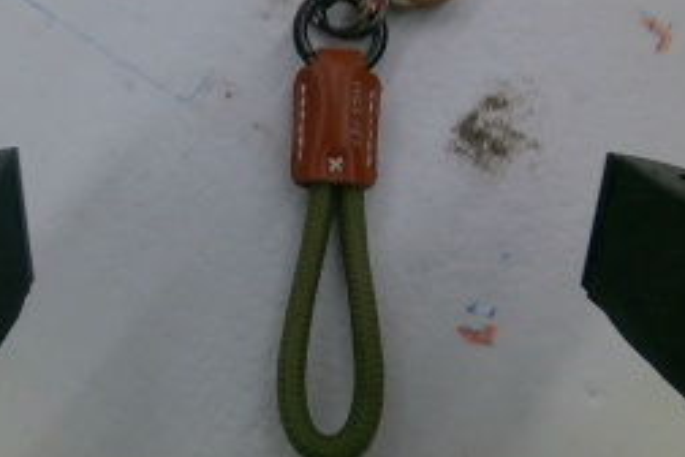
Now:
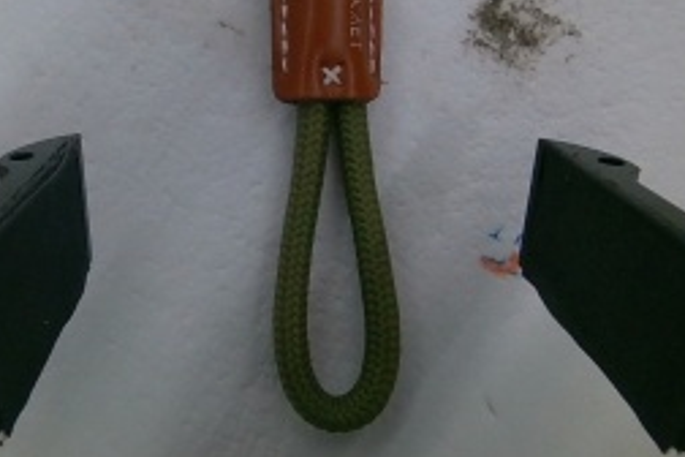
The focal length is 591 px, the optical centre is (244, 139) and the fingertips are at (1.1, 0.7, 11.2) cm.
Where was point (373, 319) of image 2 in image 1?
[360, 366]
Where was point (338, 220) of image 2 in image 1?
[338, 286]
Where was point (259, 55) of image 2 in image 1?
[283, 150]
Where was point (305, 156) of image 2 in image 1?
[312, 226]
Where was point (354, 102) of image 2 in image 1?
[353, 186]
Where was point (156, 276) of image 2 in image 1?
[185, 323]
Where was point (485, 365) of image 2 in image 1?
[462, 425]
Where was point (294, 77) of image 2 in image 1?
[307, 164]
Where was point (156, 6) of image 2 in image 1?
[207, 110]
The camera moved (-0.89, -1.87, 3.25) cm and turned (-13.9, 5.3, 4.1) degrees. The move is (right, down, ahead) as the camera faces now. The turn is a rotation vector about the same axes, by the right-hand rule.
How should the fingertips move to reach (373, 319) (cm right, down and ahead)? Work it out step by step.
Same point in image 1: (360, 366)
Lens distortion: small
Without the rotation = (360, 366) rotated by (13.9, -5.3, -4.1) degrees = (309, 205)
Shift in y = 205 - 319 = -114 px
Pixels from centre = 205 - 139 = 66 px
Depth = (focal length * move down - pixels from centre * move ahead) / shift = (591 * (-1.87) - 66 * 3.25) / (-114) = (-1105.17 - 214.5) / (-114) = -1319.67 / (-114) = 11.6 cm
Right of the camera = (x - centre x) * depth / focal length = (373 - 244) * 11.6 / 591 = 2.5 cm
Down from the camera = (y - centre y) * depth / focal length = (319 - 139) * 11.6 / 591 = 3.5 cm
From the fingertips = (right, down, depth) - fingertips = (2.5, 3.5, 11.6) - (1.1, 0.7, 11.2) = (1.4, 2.8, 0.4) cm
Would closing now pinch that exact spot? no
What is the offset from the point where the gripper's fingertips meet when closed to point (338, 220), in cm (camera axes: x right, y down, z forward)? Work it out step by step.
Same point in image 1: (338, 286)
Lens distortion: small
Without the rotation = (338, 286) rotated by (13.9, -5.3, -4.1) degrees = (285, 134)
Shift in y = 134 - 220 = -86 px
Pixels from centre = 134 - 139 = -5 px
Depth = (focal length * move down - pixels from centre * move ahead) / shift = (591 * (-1.87) - (-5) * 3.25) / (-86) = (-1105.17 - (-16.25)) / (-86) = -1088.92 / (-86) = 12.7 cm
Right of the camera = (x - centre x) * depth / focal length = (338 - 244) * 12.7 / 591 = 2.0 cm
Down from the camera = (y - centre y) * depth / focal length = (220 - 139) * 12.7 / 591 = 1.7 cm
From the fingertips = (right, down, depth) - fingertips = (2.0, 1.7, 12.7) - (1.1, 0.7, 11.2) = (0.9, 1.0, 1.5) cm
Would closing now pinch that exact spot? maybe
